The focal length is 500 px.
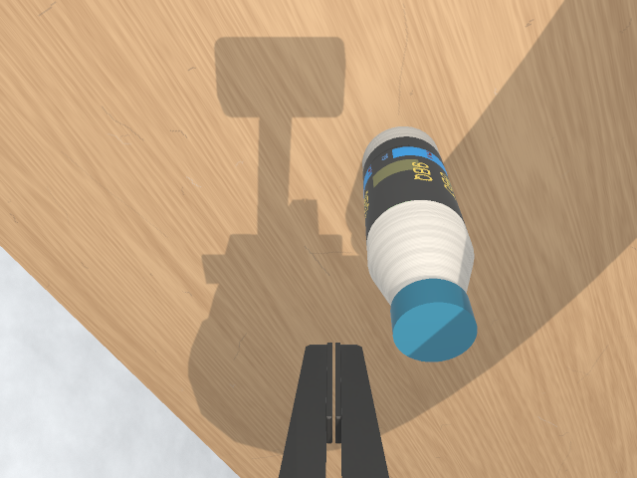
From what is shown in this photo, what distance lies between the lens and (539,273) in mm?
336

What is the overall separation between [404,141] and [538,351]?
215mm

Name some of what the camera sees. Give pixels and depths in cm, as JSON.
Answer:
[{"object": "bottle", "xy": [418, 245], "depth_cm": 19.4}]

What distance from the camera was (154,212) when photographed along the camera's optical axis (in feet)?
1.062

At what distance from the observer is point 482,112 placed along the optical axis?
0.275 meters

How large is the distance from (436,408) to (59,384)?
473 millimetres

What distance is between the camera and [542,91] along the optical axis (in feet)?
0.877

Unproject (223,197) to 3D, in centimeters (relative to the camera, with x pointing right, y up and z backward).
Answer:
(-6.0, 2.6, -31.5)

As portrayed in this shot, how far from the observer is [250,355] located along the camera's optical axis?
1.297 feet

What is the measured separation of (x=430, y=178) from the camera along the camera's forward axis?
0.231 meters

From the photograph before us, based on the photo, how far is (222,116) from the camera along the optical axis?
0.932 feet

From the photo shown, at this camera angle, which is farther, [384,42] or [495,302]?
[495,302]

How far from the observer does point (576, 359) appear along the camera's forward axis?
0.381 m

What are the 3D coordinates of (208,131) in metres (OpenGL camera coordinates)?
(-0.064, 0.063, -0.290)

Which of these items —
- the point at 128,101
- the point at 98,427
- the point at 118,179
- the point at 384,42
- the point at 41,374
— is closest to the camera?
the point at 384,42

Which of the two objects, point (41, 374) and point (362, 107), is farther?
point (41, 374)

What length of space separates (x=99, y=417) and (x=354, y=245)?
1.683 feet

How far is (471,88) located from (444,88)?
14 mm
